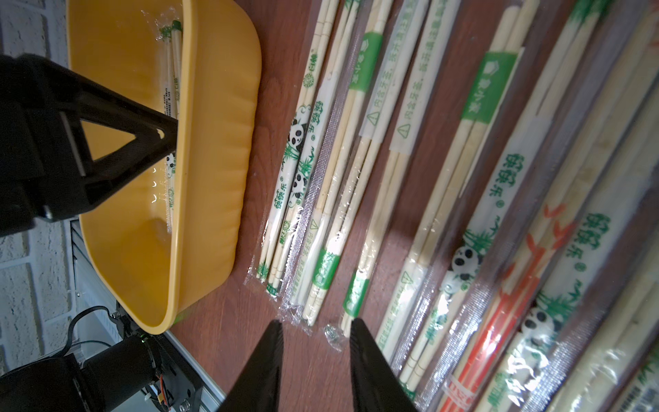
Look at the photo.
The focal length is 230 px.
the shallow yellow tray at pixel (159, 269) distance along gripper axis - 4.4in
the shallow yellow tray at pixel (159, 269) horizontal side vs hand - Left
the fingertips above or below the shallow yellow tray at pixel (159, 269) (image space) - Below
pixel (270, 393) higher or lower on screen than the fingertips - Lower
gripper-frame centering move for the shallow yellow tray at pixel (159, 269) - 6.3in left / 2.6in down
